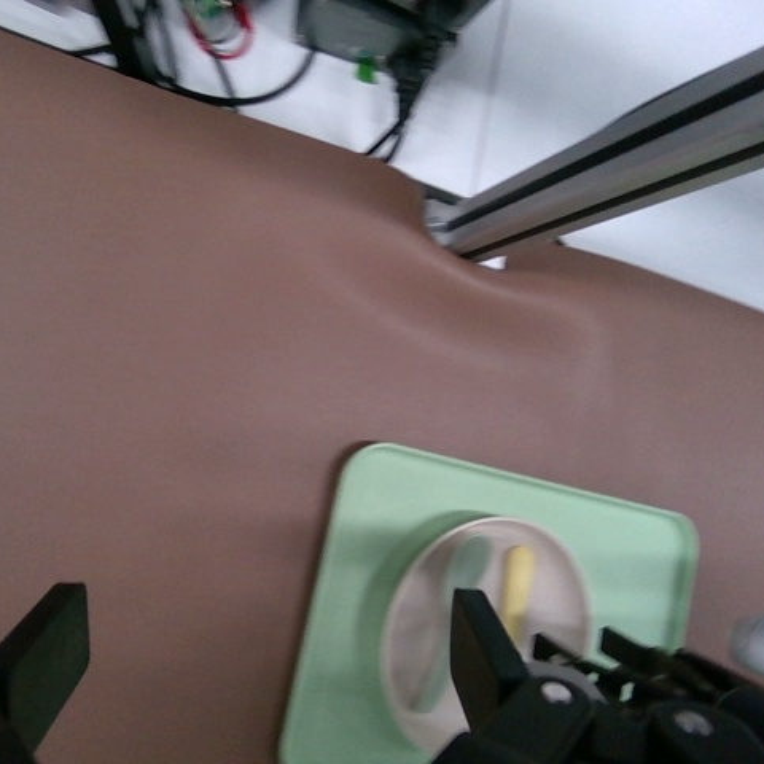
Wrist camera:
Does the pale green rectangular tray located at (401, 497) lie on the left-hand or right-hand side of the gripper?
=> Right.
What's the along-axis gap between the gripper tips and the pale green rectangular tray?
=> 0.322 meters.
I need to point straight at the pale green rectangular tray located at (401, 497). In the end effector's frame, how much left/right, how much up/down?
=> Right 0.083 meters and down 0.052 meters.
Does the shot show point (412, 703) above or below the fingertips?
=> Below.
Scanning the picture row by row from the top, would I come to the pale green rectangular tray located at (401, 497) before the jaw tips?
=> Yes.
